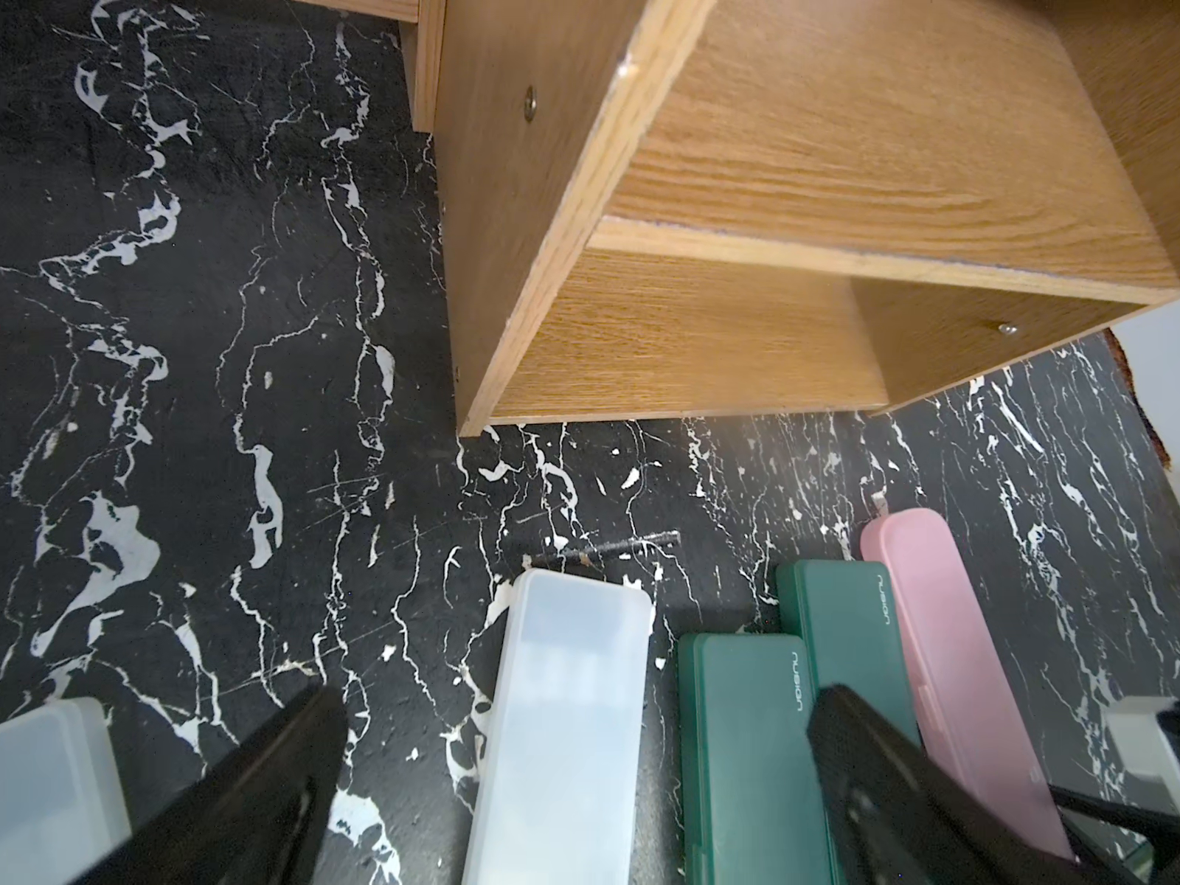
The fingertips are 16.3 cm off the table.
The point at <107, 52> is 0.0 cm above the table.
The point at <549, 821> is 1.9 cm above the table.
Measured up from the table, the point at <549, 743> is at 2.1 cm.
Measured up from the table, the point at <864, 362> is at 2.0 cm.
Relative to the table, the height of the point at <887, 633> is 2.5 cm.
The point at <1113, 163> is 17.3 cm above the table.
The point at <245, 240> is 0.0 cm above the table.
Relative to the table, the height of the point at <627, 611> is 2.7 cm.
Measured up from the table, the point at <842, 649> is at 2.5 cm.
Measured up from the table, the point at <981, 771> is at 2.5 cm.
